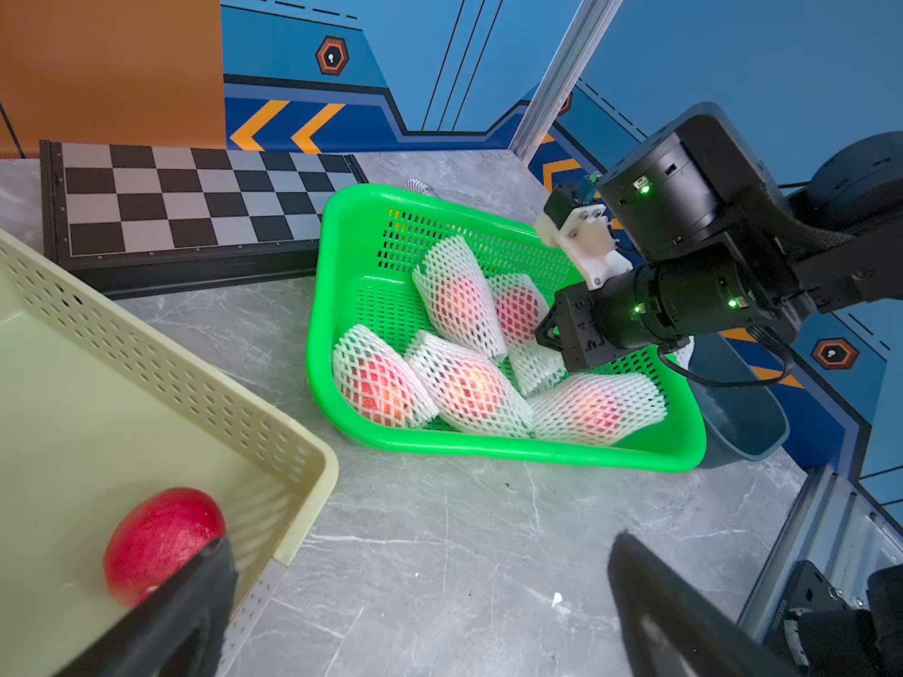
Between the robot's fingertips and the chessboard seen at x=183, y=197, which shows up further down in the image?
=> the robot's fingertips
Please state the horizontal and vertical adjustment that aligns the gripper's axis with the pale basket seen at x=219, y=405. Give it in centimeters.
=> left by 14.1 centimeters; down by 7.1 centimeters
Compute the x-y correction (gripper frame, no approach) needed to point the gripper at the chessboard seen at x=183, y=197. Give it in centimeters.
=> left by 23.7 centimeters; up by 3.2 centimeters
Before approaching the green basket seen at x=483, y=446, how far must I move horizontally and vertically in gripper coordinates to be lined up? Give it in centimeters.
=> right by 4.1 centimeters; down by 9.6 centimeters
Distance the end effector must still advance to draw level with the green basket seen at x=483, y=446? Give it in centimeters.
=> 14.5 centimeters
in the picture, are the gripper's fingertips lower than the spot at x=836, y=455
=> yes
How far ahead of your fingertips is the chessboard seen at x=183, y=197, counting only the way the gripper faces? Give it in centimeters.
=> 33.4 centimeters
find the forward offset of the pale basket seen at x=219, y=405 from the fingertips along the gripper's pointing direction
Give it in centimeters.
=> 15.6 centimeters
